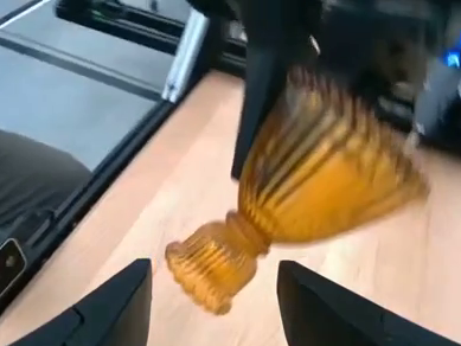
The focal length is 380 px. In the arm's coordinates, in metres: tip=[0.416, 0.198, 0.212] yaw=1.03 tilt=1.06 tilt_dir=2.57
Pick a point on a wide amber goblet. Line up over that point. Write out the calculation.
Wide amber goblet: at (331, 175)
Spot straight below the gripper: below the image
Offset right in the image ≈ 0.039 m
Offset up in the image ≈ 0.038 m
Image right, in the arm's axes = (cos(yaw), sin(yaw)) = (cos(1.03), sin(1.03)) = (0.515, 0.857)
Image up, in the arm's axes = (-sin(yaw), cos(yaw)) = (-0.857, 0.515)
Move = offset right · image right + offset up · image up = 0.039 · (0.515, 0.857) + 0.038 · (-0.857, 0.515) = (-0.012, 0.053) m
New position = tip + move = (0.416, 0.198) + (-0.012, 0.053) = (0.404, 0.251) m
Length of the move = √((-0.012)² + 0.053²) = 0.054 m
Already lined up (within 0.02 m)? 0.054 ≥ 0.02, so no
